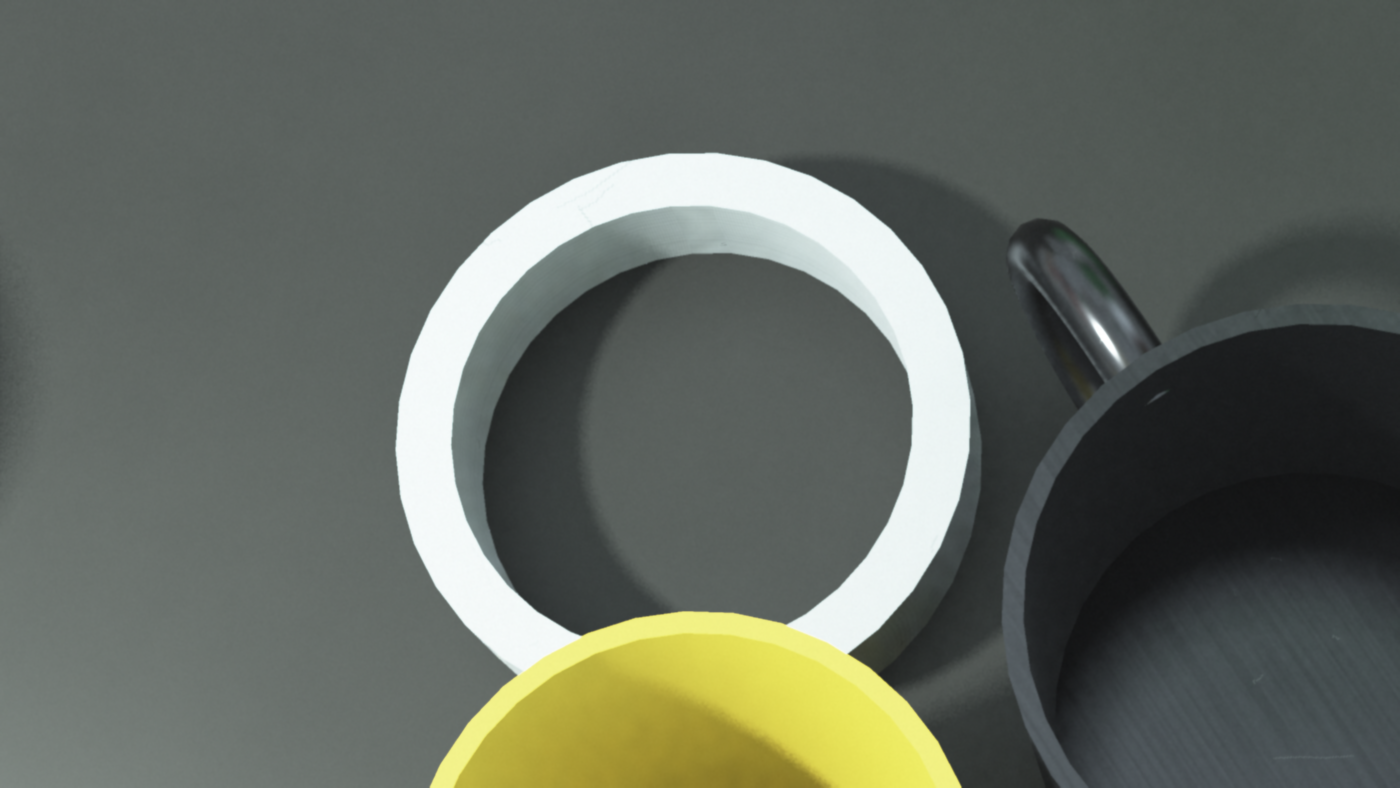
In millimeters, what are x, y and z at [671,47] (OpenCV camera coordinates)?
(-5, -61, 588)

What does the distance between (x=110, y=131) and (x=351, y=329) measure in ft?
0.199

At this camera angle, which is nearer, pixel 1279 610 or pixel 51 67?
pixel 1279 610

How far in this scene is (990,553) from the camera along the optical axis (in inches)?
21.75

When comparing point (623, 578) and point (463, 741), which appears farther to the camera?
point (623, 578)

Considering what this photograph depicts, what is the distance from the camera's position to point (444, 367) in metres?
0.551

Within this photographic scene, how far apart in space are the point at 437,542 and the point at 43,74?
128 mm

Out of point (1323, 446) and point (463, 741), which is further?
point (1323, 446)

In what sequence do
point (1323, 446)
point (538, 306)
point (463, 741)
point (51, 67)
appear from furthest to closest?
1. point (51, 67)
2. point (538, 306)
3. point (1323, 446)
4. point (463, 741)

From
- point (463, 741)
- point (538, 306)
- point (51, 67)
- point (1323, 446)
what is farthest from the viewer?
point (51, 67)

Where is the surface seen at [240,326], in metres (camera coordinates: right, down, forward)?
(-0.080, -0.012, 0.585)

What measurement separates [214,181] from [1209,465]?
18.5 centimetres

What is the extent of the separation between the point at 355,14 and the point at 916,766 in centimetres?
20.4

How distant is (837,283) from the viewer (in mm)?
565

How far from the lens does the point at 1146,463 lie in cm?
51.0

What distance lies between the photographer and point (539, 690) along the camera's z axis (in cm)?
46.8

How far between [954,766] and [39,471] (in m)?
0.168

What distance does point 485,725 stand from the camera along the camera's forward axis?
46.6cm

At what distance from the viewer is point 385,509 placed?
0.571 m

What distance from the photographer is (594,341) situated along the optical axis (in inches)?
22.60

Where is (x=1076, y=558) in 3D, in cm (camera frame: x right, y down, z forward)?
(5.8, 2.5, 51.6)

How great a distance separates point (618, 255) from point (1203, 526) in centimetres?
10.9

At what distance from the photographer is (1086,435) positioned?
1.546 ft
